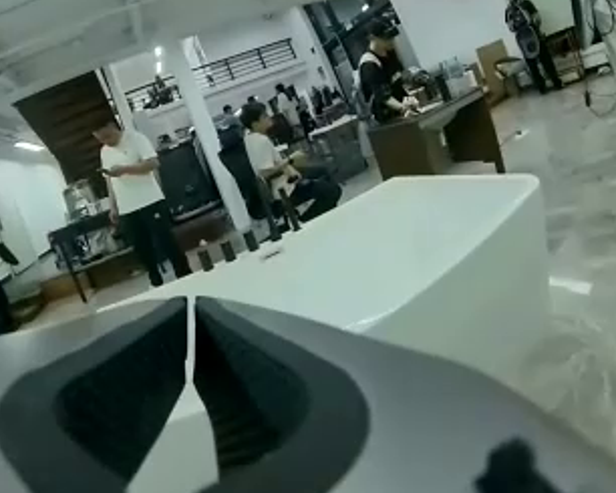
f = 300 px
Operator: How far off is the tub at (x=407, y=240) from whoever took this picture?
Robot: The camera is 100 cm from the tub at (x=407, y=240).
Operator: what's the real distance the spot at pixel (x=365, y=161) to the spot at pixel (x=65, y=127)
Robot: Just about 459 cm.
Operator: Need the farther of the spot at pixel (x=49, y=115) and the spot at pixel (x=433, y=254) from the camera.
Robot: Probably the spot at pixel (x=49, y=115).
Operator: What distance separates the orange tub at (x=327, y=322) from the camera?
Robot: I can't find the orange tub in this picture.
